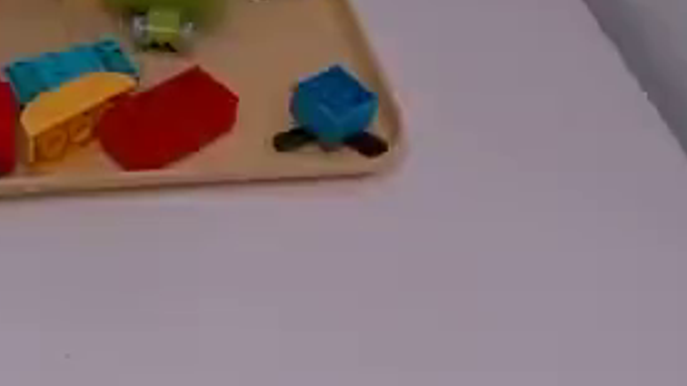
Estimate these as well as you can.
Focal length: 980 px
Please check if the yellow block's width goes beyond 5 centimeters.
=> No.
In this picture, how far from the camera is the yellow block? No need to be exact. Tell me briefly.
=> Along the camera's viewing axis, the yellow block is 45 centimeters out.
